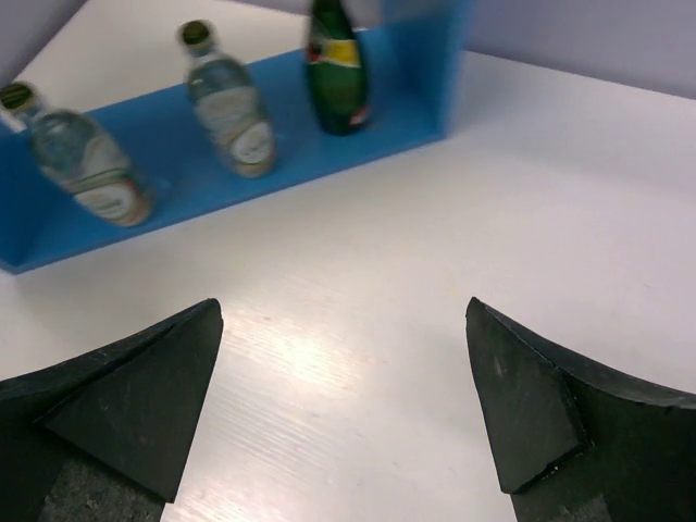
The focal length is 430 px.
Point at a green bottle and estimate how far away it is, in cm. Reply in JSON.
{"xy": [337, 67], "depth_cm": 40.5}
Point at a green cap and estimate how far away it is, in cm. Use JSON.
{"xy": [194, 33], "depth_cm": 33.7}
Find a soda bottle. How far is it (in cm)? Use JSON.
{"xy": [223, 95], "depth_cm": 37.5}
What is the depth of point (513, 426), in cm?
10.3
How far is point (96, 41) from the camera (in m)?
0.622
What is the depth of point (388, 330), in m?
0.410
